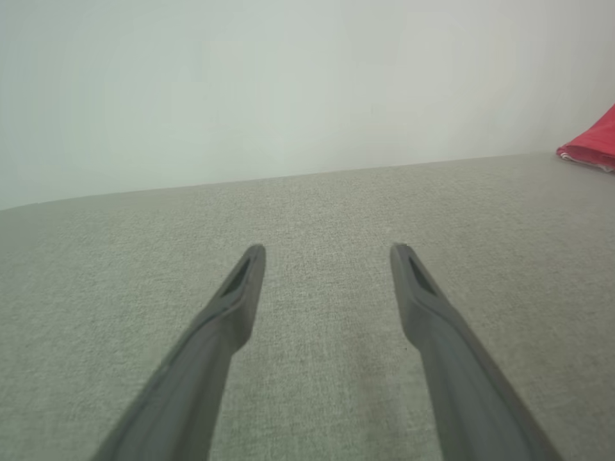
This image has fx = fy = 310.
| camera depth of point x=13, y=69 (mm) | 415 |
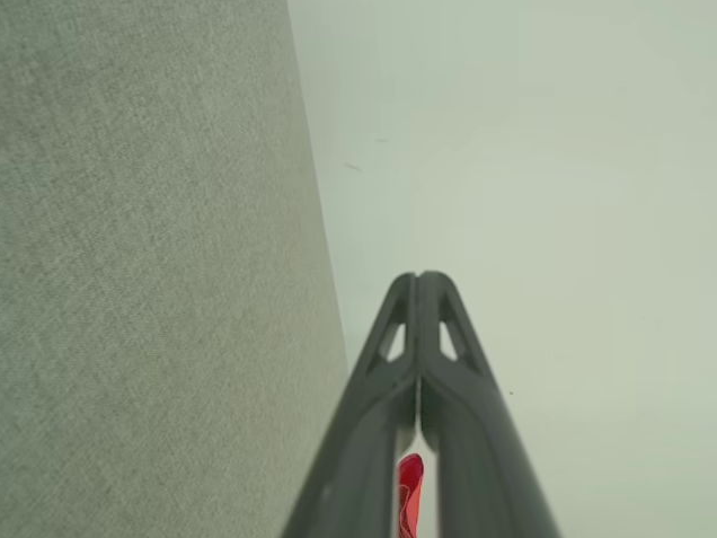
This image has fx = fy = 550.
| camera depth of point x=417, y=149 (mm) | 551 |
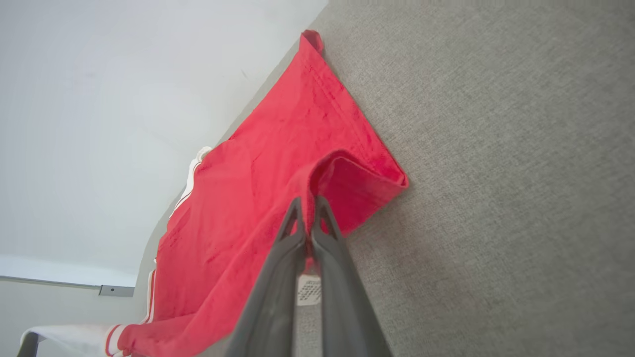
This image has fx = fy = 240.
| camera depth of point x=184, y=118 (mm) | 590 |
